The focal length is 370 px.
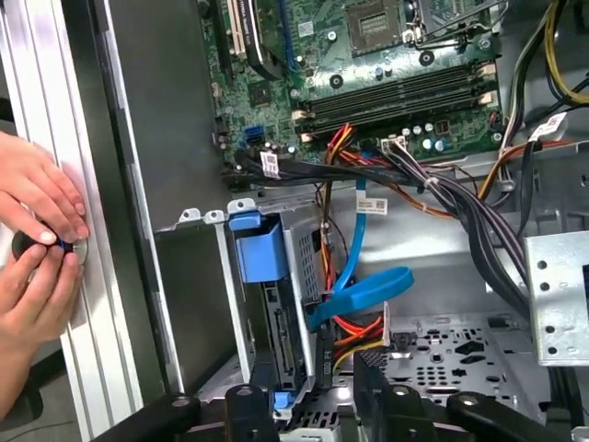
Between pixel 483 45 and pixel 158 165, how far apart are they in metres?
0.26

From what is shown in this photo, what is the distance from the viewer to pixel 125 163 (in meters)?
0.21

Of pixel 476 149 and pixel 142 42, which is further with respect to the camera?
pixel 476 149

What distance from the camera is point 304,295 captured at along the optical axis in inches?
8.78

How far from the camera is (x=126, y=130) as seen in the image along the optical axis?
0.688 ft

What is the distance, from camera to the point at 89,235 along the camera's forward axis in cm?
44.1

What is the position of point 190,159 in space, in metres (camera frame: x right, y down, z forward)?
(-0.081, -0.052, 0.289)

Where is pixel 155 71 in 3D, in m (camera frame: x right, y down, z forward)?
(-0.097, -0.108, 0.255)

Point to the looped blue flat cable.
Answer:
[368,290]

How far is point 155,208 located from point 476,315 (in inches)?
11.04

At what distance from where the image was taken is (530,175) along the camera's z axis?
0.715 feet

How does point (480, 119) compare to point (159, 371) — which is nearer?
point (159, 371)

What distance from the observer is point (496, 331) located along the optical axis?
29.3cm

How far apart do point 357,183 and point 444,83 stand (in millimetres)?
107

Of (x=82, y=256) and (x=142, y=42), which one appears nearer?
(x=142, y=42)

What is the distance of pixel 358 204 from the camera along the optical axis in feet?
0.93

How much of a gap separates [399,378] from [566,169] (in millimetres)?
167

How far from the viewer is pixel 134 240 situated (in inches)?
8.27
